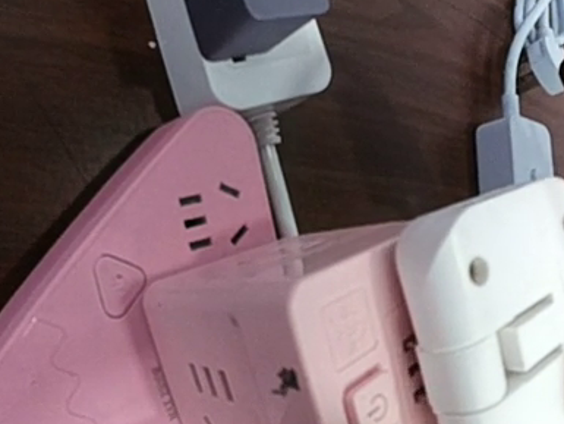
Could you figure out which of point (277, 250) and point (119, 56) is farther away? Tell me briefly. Out of point (277, 250) and point (119, 56), the one further from the camera is point (119, 56).
At what distance from the camera does point (267, 373) appear (cm)? Tell me briefly. Point (267, 373) sits 8.8 centimetres from the camera.
Point (76, 179) vs point (425, 260): is the first one nearer the camera? No
From the camera, how far is point (315, 31) (cm)? Tell me briefly. Looking through the camera, point (315, 31) is about 16.8 centimetres away.
Give me the range from the camera to point (372, 35). Report lengths in cm. Tell me briefly. Point (372, 35) has a depth from the camera of 22.4 centimetres.
